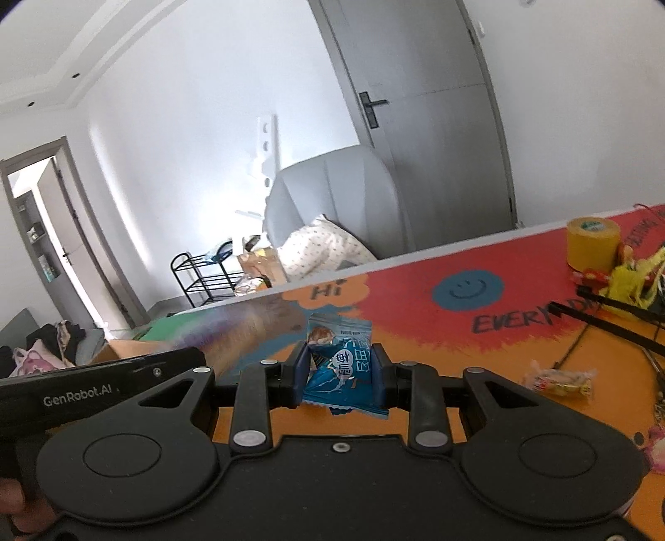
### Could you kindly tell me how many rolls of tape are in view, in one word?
One

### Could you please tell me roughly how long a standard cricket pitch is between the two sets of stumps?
A standard cricket pitch is about 20 metres (22 yards) long between the stumps.

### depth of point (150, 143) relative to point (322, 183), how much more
87.6 cm

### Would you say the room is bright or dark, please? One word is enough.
Bright

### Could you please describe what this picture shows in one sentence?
A black gripper holds a small blue packet in front of a colourful tabletop, with a grey chair, white walls and a grey door behind it.

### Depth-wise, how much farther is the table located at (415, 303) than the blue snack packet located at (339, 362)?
26.0 cm

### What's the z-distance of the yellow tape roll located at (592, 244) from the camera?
28.2 cm

